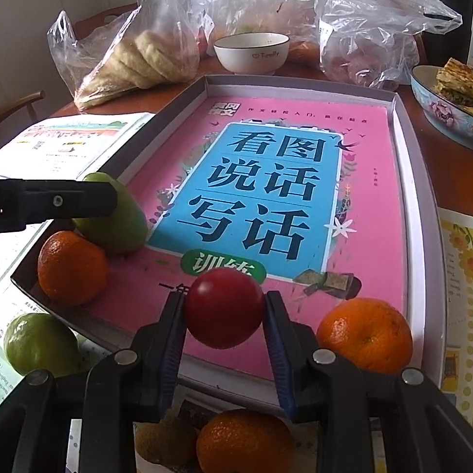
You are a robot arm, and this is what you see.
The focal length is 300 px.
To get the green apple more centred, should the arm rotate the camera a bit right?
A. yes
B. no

B. no

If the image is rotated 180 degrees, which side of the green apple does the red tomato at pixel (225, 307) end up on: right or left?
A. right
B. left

B. left

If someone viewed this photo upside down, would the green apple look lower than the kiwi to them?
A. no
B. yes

B. yes

